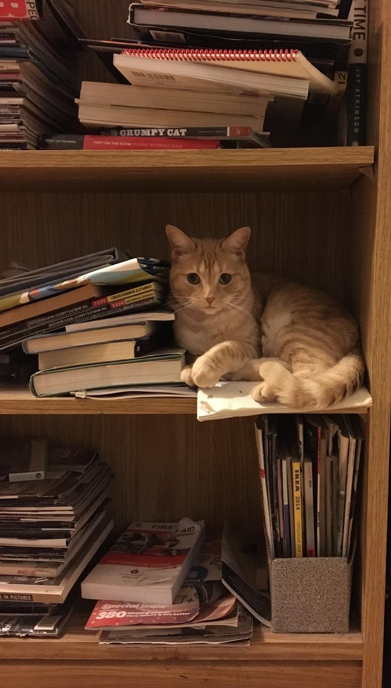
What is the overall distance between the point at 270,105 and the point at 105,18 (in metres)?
0.47

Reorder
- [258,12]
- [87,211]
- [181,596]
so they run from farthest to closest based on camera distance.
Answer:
[87,211]
[181,596]
[258,12]

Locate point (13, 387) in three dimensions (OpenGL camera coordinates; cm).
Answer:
(-35, -8, -102)

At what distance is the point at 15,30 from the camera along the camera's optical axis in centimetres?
92

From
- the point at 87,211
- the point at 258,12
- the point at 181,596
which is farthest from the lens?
the point at 87,211

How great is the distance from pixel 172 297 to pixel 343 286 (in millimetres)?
403

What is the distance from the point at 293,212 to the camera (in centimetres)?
121

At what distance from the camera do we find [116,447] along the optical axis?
51.2 inches

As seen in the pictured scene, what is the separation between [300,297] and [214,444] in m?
0.41

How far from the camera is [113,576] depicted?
104 cm

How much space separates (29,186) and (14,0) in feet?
1.17

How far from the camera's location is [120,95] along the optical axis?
3.11 ft

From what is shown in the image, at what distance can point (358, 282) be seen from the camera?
1026 mm

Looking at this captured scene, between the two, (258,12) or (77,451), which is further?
(77,451)

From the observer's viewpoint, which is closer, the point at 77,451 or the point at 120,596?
the point at 120,596

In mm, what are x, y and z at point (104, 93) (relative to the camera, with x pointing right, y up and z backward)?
(-163, 448, -951)

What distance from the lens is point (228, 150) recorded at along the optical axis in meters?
0.85

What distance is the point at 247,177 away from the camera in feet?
3.28

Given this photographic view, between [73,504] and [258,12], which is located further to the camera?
[73,504]

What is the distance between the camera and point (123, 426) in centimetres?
129

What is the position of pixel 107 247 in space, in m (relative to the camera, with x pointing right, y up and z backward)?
(-0.21, 0.23, -1.25)

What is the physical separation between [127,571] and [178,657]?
0.18 metres

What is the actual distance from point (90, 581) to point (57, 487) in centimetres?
19
